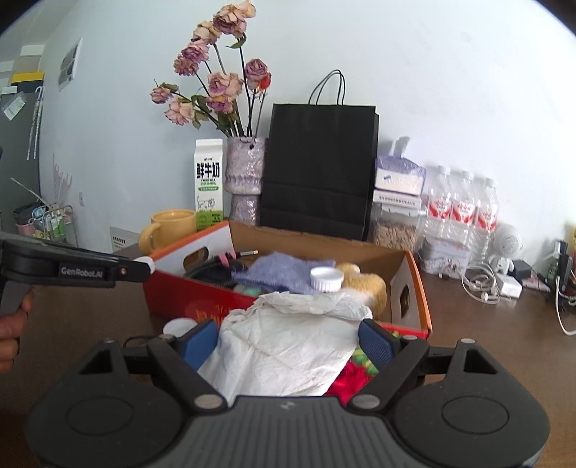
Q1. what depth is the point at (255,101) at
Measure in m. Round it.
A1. 0.66 meters

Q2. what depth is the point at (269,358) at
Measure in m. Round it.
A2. 0.13 meters

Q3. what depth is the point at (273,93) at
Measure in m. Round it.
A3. 0.64 meters

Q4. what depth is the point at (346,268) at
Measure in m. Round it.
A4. 0.36 meters

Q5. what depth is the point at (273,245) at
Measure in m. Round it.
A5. 0.47 meters

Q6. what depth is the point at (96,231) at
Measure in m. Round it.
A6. 1.26 meters

